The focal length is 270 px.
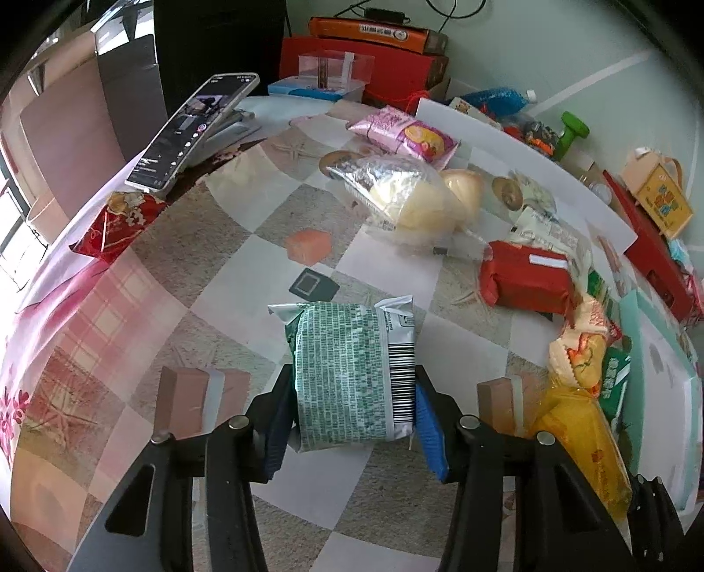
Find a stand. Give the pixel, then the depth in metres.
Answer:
(228, 127), 0.240 metres

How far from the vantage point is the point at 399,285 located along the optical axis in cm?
16.6

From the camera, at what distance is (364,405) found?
9.9 cm

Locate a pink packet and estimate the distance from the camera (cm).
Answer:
(404, 132), 21.0 cm

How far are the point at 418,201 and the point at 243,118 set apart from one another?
0.799ft

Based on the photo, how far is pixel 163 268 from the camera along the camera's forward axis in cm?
12.8

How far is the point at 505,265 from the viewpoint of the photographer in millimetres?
155

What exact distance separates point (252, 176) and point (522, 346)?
0.754ft

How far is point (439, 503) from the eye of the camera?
0.105 meters

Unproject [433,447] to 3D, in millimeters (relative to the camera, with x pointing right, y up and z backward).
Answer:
(27, -47, -76)

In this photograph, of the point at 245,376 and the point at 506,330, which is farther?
the point at 506,330

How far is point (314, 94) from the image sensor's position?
0.330 meters

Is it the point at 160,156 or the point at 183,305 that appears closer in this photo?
the point at 183,305

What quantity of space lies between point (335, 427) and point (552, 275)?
0.161 m

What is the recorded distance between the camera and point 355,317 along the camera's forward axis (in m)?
0.112

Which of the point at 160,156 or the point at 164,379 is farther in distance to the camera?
the point at 160,156

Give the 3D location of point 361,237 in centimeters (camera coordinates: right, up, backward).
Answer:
(0.7, 4.4, -18.1)

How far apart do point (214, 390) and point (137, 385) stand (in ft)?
0.150

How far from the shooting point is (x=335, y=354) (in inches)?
4.14

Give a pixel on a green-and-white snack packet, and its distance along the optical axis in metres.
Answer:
(352, 373), 0.103 metres
